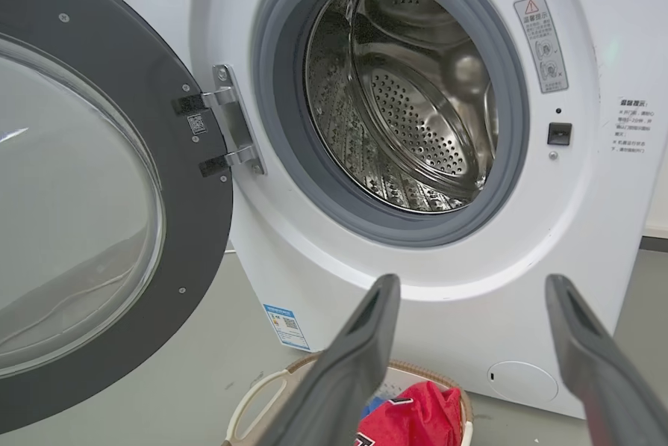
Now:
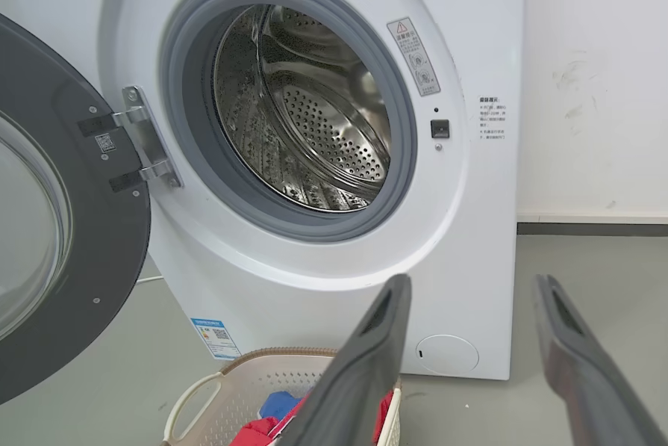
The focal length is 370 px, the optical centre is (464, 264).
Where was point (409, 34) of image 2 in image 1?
[540, 16]
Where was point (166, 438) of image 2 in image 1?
[228, 438]
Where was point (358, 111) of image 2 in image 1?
[447, 100]
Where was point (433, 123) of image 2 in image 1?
[551, 126]
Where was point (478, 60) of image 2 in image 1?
[628, 51]
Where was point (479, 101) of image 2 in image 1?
[620, 104]
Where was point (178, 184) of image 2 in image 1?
[261, 172]
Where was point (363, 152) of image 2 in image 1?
[447, 144]
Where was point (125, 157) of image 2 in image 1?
[214, 140]
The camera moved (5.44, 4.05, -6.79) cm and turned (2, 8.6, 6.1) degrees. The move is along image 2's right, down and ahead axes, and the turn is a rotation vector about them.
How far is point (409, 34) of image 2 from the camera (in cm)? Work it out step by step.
Match in image 1: (540, 16)
Lens distortion: small
Without the rotation = (540, 16) rotated by (-2, -8.6, -6.1) degrees = (458, 34)
Disparity in x = 458 − 409 = 49 px
Pixels from centre = 458 − 464 = -6 px
Depth = (focal length × move right − pixels from centre × move ahead) / disparity = (370 × 5.44 − (-6) × (-6.79)) / 49 = (2012.8 − 40.74) / 49 = 1972.06 / 49 = 40.2 cm
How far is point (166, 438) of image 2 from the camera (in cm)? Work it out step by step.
Match in image 1: (228, 438)
Lens distortion: too large to triangulate
Depth ≈ 47.2 cm
